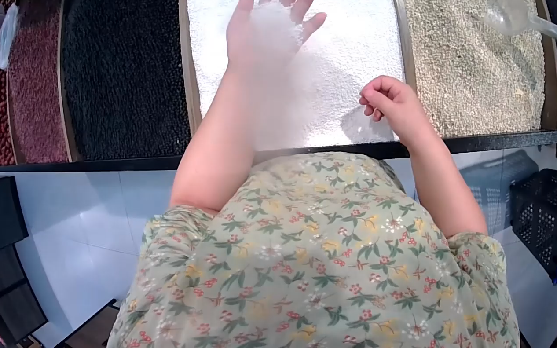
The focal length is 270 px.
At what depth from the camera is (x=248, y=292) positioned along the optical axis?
0.20m

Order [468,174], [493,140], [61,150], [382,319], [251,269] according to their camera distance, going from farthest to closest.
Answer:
[468,174] → [61,150] → [493,140] → [251,269] → [382,319]

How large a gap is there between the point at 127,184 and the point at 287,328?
6.074ft

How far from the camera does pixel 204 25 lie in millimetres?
445

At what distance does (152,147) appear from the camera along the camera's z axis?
21.58 inches

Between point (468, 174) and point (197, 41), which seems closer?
point (197, 41)

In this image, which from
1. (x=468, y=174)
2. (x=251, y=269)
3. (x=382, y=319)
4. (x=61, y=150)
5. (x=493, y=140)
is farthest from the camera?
(x=468, y=174)

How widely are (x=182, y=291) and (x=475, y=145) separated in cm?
55.1

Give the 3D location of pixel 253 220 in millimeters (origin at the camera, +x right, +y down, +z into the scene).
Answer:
(-23, 45, 257)

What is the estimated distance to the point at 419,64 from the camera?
44.0 centimetres

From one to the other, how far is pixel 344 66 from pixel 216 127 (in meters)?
0.24

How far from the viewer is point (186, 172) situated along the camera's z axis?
1.136ft

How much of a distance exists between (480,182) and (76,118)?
1883 millimetres

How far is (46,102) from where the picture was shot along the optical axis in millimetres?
551

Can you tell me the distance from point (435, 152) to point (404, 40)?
20.8cm

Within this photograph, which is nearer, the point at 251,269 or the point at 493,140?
the point at 251,269

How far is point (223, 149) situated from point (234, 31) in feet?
0.50

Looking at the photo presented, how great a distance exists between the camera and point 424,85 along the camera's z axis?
44.5 centimetres

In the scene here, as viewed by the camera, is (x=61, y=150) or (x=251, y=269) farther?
(x=61, y=150)

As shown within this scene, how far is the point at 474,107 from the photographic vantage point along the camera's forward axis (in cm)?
43.3

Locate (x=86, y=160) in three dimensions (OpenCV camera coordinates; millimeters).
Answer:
(-524, -25, 606)

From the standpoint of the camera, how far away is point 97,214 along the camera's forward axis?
75.91 inches

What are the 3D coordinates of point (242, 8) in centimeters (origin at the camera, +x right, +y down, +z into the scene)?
(-4.2, -19.8, 28.0)
